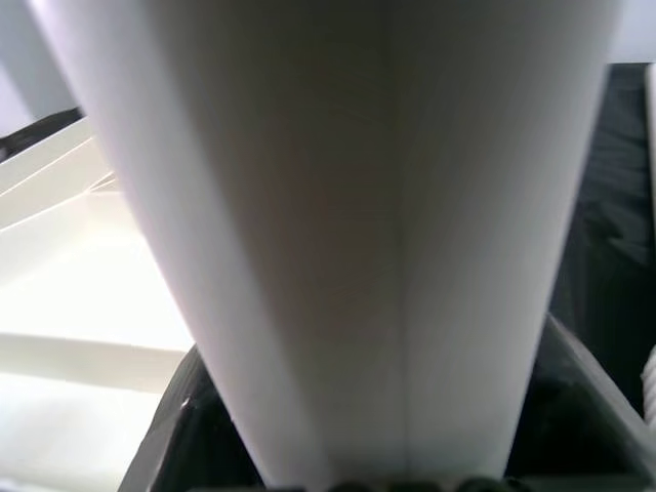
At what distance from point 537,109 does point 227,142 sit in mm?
34

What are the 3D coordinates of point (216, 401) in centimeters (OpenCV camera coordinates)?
(-1.8, 2.6, 6.6)

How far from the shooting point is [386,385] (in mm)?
59

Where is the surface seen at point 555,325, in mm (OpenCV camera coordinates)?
(38, 14, 69)

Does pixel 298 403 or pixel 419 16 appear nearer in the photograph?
pixel 419 16

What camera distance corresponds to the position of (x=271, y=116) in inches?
1.68

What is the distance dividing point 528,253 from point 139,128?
51 mm

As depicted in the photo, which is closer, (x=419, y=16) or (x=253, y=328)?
(x=419, y=16)

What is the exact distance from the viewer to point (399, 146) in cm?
4.3

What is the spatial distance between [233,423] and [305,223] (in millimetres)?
39

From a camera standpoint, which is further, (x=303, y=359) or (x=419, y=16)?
(x=303, y=359)

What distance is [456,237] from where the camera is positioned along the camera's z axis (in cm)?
4.9

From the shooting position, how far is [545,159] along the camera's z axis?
0.158 feet

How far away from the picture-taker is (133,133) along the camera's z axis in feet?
0.162

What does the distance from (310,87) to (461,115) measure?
1.6 centimetres

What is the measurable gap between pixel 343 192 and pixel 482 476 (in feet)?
0.157

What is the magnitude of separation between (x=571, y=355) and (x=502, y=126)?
0.042 m

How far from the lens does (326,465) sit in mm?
63

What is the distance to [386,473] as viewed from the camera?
2.44 inches

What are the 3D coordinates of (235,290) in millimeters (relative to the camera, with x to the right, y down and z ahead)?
(-13, 7, 56)

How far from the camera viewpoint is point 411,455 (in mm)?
62
